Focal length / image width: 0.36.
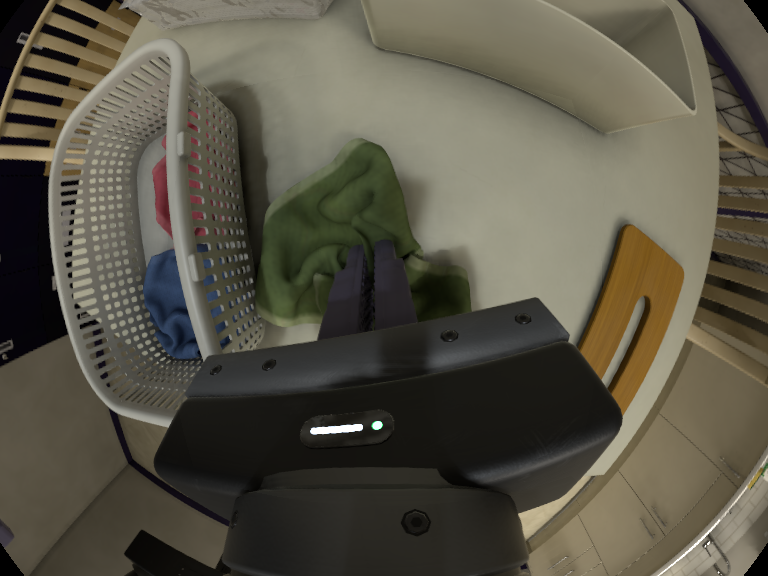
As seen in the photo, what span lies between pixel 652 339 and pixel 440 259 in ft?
0.799

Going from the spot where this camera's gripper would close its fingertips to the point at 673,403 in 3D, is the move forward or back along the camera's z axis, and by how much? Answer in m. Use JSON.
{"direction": "forward", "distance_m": 0.625}

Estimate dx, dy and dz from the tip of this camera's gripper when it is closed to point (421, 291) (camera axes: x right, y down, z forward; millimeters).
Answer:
(32, 22, 2)

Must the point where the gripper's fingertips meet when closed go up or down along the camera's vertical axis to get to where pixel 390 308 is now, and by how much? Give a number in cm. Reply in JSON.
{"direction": "down", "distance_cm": 2.7}

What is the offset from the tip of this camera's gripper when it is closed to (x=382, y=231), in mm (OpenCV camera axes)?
(6, -17, -8)

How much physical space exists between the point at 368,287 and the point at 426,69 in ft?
0.544

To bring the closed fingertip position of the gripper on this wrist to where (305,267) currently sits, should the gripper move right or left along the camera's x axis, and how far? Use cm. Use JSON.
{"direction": "left", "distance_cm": 4.3}

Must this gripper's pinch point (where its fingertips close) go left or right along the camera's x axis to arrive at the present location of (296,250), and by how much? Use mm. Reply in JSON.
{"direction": "left", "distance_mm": 53}

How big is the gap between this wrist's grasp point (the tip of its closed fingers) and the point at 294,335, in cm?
8.7

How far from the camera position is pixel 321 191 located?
7.10 inches

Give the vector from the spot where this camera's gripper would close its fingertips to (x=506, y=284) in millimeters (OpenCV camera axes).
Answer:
(97, 17, 6)

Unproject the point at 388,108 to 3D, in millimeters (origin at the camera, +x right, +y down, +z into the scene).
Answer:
(3, -127, 168)

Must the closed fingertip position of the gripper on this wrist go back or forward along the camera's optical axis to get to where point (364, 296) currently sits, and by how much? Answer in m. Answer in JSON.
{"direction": "back", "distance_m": 0.052}

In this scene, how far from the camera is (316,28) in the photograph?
0.498 feet

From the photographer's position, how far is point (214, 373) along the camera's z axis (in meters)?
0.072

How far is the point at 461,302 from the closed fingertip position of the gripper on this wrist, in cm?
6.4

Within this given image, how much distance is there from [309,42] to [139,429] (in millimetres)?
2383

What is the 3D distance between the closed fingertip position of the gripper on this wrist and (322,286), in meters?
0.039

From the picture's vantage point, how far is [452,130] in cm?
16.9

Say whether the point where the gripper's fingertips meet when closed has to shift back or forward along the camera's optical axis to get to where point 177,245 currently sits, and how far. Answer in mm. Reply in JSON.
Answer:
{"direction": "back", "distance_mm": 91}
